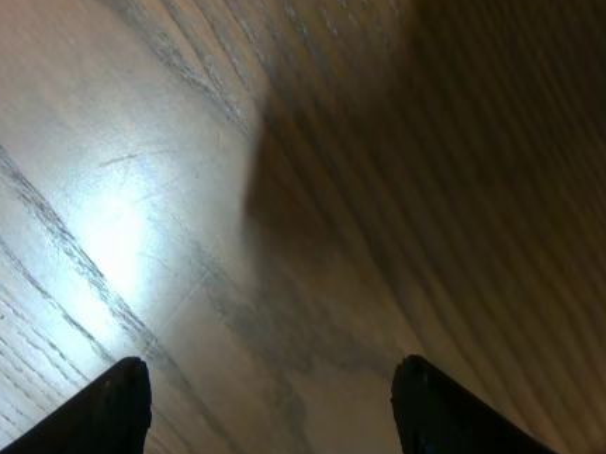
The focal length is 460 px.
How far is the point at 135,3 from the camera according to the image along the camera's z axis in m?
0.120

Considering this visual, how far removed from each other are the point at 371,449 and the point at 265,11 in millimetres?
156

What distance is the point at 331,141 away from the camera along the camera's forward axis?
136mm

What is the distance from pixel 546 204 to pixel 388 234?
5.0 centimetres

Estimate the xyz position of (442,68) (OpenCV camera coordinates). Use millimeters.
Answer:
(40, -45, 132)

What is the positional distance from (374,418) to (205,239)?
9.2 cm

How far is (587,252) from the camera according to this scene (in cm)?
15.5

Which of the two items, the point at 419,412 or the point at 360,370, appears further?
the point at 360,370

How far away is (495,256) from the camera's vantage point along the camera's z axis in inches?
6.03

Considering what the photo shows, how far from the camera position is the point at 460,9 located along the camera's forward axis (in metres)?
0.128

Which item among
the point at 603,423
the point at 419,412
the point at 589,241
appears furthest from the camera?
the point at 603,423

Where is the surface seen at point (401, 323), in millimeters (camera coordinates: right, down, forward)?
(33, 33, 159)

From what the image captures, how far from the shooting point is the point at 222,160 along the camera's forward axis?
136 mm

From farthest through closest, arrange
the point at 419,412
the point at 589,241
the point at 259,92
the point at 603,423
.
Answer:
the point at 603,423 → the point at 589,241 → the point at 259,92 → the point at 419,412

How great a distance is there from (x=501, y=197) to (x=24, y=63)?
14.7 centimetres

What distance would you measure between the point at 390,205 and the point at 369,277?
0.082 feet

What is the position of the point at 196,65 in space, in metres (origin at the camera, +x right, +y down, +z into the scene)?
(-0.030, -0.046, 0.126)

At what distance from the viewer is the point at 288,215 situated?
0.469 feet

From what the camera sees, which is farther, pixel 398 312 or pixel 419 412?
pixel 398 312

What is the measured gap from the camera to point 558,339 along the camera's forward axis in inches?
6.52

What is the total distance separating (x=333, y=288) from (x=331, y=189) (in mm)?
34

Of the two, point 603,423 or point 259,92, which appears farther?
point 603,423

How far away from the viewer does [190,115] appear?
0.428 feet
